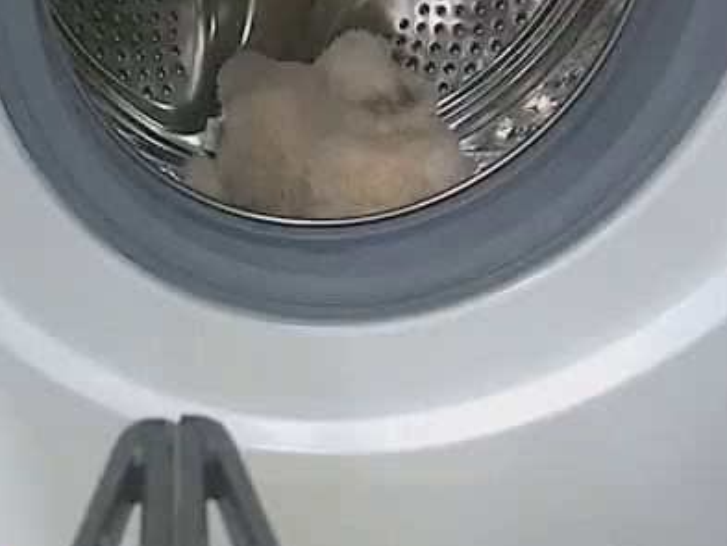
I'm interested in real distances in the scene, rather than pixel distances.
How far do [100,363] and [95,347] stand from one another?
0.011 meters

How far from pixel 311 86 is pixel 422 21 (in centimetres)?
15.8

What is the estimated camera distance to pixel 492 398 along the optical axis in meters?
0.527

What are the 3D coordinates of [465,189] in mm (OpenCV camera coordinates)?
(56, -45, 545)

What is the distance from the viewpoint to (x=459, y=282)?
0.493 metres

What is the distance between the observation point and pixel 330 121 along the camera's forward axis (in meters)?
0.634

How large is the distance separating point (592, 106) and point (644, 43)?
0.131ft

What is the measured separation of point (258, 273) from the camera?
483 mm

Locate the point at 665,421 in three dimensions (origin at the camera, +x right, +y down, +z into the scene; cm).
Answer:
(16.4, 8.4, 52.9)

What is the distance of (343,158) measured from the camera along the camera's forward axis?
2.045ft

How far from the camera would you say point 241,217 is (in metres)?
0.552

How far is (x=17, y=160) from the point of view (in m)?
0.430

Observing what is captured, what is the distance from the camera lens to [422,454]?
1.727 ft

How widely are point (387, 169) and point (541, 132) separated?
0.114 metres

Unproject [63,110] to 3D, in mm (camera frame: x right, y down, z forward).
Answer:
(-140, -77, 420)

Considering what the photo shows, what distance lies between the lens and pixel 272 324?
0.494 meters

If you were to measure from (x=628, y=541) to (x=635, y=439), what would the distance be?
3.40 inches

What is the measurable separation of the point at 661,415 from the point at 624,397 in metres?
0.027
